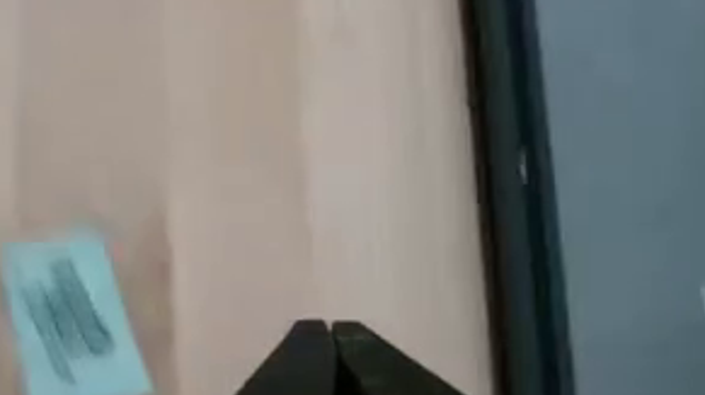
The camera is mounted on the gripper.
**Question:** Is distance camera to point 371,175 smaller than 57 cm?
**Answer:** Yes

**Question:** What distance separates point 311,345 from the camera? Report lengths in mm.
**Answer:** Estimated at 95 mm.

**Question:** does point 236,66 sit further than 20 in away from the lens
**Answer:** No

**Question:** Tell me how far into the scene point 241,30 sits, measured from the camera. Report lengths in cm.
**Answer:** Its depth is about 26.2 cm.

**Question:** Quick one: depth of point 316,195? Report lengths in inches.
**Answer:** Estimated at 10.3 in.

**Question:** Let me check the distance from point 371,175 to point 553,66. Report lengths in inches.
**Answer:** Just about 3.6 in.

